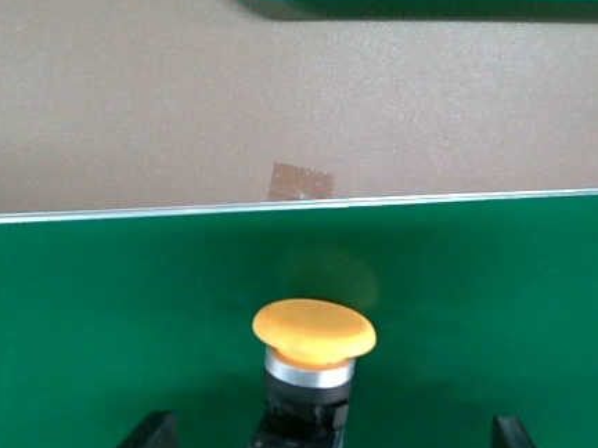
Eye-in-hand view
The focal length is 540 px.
What's the real length of the orange-yellow button at (313, 332), longest dimension?
3.8 cm
